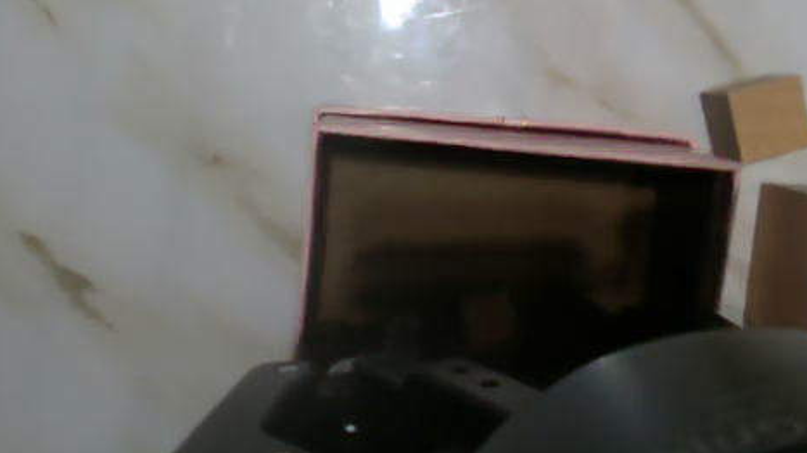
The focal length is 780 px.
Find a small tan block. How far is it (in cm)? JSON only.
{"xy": [757, 113], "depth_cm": 31.4}
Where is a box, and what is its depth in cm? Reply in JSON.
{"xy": [519, 237], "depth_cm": 33.5}
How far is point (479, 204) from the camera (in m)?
0.334
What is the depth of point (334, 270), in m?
0.337
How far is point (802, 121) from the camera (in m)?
0.315
